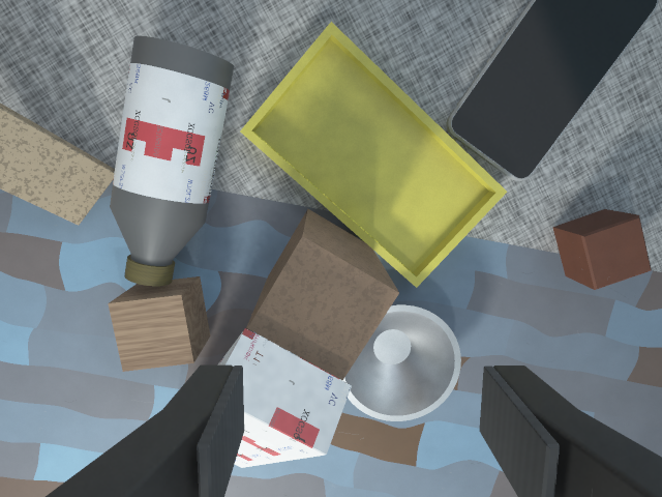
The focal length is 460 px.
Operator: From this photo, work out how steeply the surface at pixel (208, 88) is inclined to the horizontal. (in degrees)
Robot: 49
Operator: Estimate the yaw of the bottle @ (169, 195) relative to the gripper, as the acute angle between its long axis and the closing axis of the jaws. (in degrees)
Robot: 77
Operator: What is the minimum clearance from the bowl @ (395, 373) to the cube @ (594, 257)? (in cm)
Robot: 9.7
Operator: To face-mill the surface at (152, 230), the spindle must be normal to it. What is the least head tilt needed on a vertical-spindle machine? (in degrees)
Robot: 32
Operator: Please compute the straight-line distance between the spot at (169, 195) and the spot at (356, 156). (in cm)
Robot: 12.7
